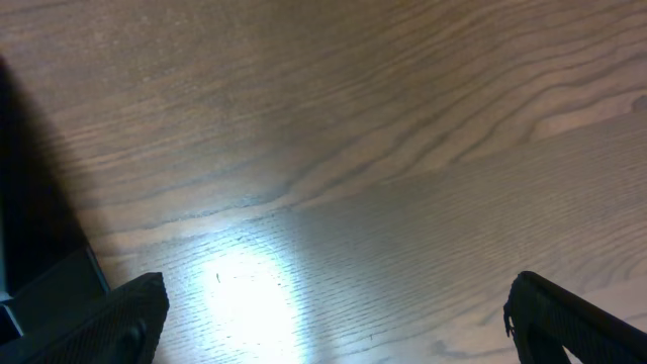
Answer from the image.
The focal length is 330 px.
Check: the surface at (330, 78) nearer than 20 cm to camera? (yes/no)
No.
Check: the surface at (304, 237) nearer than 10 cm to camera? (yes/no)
No.
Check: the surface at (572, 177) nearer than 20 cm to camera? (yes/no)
No.
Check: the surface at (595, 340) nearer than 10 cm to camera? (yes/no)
Yes.
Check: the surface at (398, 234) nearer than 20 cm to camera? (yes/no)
No.
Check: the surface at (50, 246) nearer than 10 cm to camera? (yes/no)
No.
